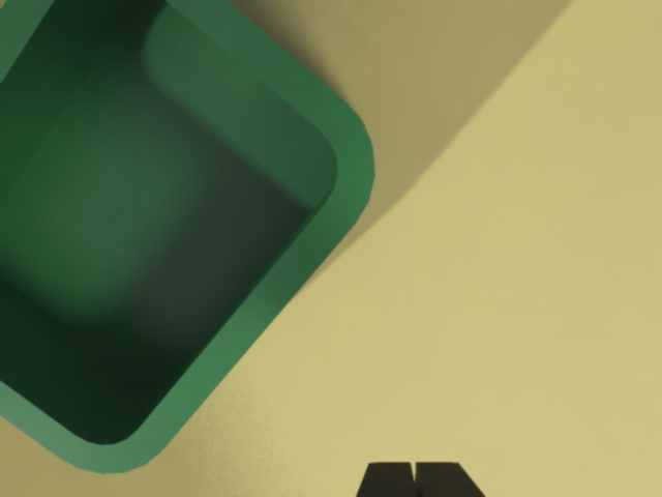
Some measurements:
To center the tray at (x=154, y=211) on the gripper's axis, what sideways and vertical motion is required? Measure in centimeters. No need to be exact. left by 6, then up by 4
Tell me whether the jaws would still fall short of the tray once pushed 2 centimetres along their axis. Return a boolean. true
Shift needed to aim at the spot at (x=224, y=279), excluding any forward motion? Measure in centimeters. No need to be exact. left by 4, then up by 2
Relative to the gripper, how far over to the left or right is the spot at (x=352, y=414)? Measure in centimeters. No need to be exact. left by 1
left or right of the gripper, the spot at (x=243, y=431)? left
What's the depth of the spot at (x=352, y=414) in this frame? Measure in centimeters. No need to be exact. 16
